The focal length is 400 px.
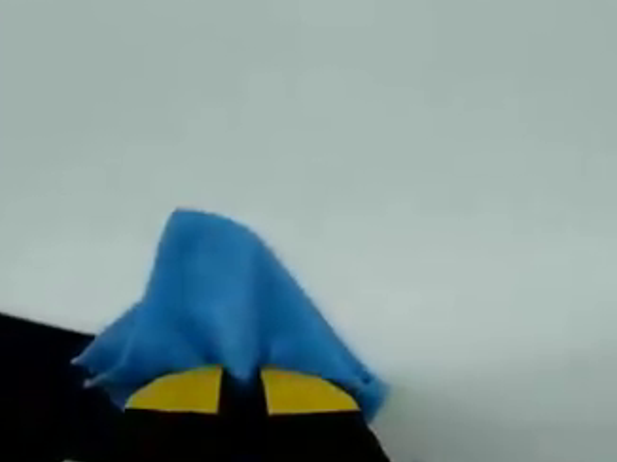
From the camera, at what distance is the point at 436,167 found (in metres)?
0.160

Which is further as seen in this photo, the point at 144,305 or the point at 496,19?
the point at 496,19

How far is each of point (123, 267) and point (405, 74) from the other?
0.153 metres

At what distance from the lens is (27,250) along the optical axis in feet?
0.521

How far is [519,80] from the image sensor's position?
17.1 cm

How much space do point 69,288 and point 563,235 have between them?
215 millimetres

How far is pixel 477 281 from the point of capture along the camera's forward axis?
0.476 ft

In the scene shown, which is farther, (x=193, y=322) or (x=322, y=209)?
(x=322, y=209)

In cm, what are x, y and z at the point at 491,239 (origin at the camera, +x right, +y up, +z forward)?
(7.4, -0.5, 14.9)

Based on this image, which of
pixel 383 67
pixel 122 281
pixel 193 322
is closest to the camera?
pixel 193 322

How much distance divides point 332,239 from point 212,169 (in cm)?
5.9

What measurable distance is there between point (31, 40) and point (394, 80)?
0.244 m

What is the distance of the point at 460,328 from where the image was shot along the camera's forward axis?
14.0 cm

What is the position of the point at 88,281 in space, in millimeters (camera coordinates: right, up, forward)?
(-93, -24, 153)

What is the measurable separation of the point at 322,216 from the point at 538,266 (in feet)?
0.305

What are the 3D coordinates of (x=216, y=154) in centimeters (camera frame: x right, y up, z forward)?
(-3.9, 3.3, 16.8)

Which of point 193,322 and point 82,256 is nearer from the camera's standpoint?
point 193,322

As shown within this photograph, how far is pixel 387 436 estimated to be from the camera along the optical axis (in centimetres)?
13.0

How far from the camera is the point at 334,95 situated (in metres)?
0.173

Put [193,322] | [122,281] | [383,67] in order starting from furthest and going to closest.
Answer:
[383,67] > [122,281] > [193,322]

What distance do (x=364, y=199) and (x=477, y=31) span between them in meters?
0.118

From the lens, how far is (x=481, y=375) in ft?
0.440

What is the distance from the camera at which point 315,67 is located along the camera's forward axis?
17.9 cm
